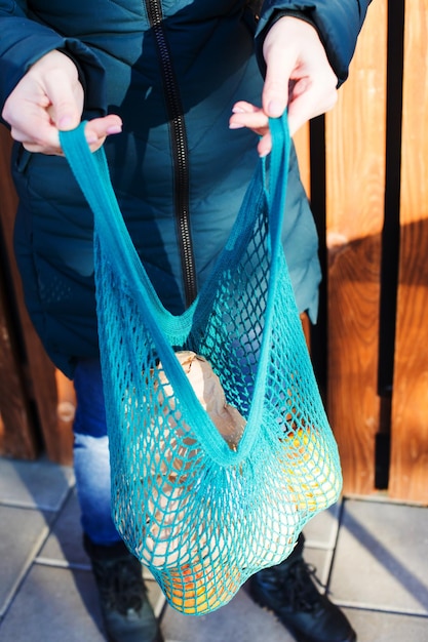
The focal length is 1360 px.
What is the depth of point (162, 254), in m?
2.146
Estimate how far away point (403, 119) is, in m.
2.346
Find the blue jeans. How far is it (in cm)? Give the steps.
Position in the image: (91, 454)
Endpoints: (85, 360), (98, 543)
Size in the image = √((98 - 85)² + (543 - 360)²) = 183 px
Physical size ≈ 32.7 cm
Distance from the camera = focal length × physical size / size in the image = 1360 × 32.7 / 183 = 243.0 cm
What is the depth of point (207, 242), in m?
2.149
